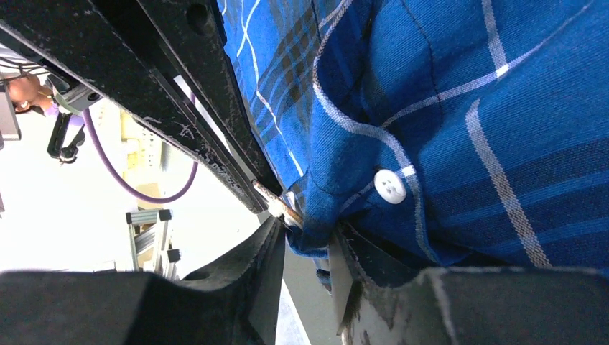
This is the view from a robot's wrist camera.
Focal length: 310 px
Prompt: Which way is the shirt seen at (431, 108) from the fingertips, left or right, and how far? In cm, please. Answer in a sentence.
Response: I need to move sideways to line up with the shirt seen at (431, 108), and the move is 4.0 centimeters right.

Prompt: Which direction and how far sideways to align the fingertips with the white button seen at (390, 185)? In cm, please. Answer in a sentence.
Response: Centering the tool tip on the white button seen at (390, 185) calls for a sideways translation of 2.7 centimeters right.

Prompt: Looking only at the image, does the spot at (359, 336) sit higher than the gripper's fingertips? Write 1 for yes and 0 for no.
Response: 0.

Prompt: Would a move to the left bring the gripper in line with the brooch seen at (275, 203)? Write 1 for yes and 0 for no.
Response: 1

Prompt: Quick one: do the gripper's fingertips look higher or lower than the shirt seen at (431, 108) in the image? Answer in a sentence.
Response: The gripper's fingertips are lower in the image.

